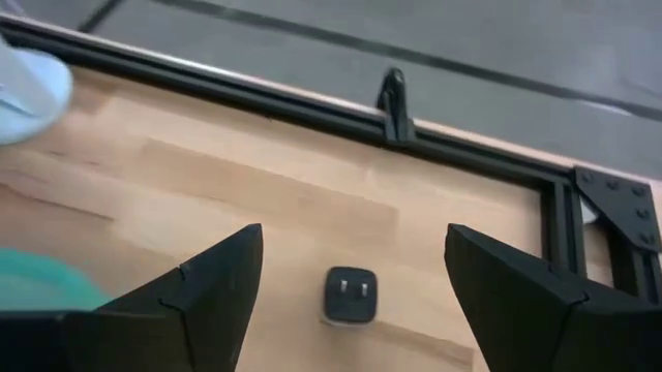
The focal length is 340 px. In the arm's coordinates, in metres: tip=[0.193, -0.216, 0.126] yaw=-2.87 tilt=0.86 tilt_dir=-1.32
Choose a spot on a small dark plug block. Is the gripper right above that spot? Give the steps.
Small dark plug block: at (351, 295)
Spot straight below the gripper: (341, 297)
Error right in the picture ≈ 0.006 m
Error up in the picture ≈ 0.002 m
Picture right, in the arm's axes = (cos(yaw), sin(yaw)) = (cos(-2.87), sin(-2.87)) = (-0.963, -0.268)
Picture up, in the arm's axes = (-sin(yaw), cos(yaw)) = (0.268, -0.963)
Move = error right · picture right + error up · picture up = 0.006 · (-0.963, -0.268) + 0.002 · (0.268, -0.963) = (-0.005, -0.004) m
Target = tip + move = (0.193, -0.216) + (-0.005, -0.004) = (0.188, -0.220) m
Length of the move = √((-0.005)² + (-0.004)²) = 0.006 m
Lined up (within 0.02 m)? 0.006 < 0.02, so yes
